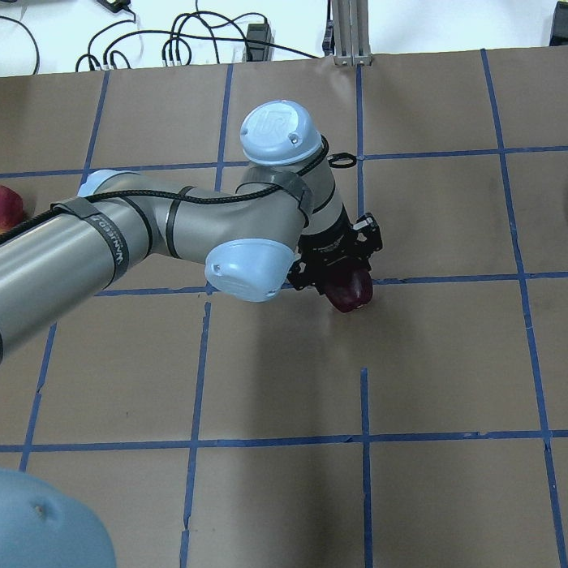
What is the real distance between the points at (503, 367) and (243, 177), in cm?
47.0
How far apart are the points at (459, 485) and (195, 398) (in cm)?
39.1
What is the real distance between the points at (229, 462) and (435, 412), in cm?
29.3
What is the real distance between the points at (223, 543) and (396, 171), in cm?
62.9
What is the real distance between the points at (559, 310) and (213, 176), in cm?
61.2
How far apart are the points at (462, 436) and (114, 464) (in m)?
0.485
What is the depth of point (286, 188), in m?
0.548
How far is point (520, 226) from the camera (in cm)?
90.8
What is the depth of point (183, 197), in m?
0.541
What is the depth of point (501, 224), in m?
0.911
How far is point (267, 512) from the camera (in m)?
0.752
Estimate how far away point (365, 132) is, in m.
1.002
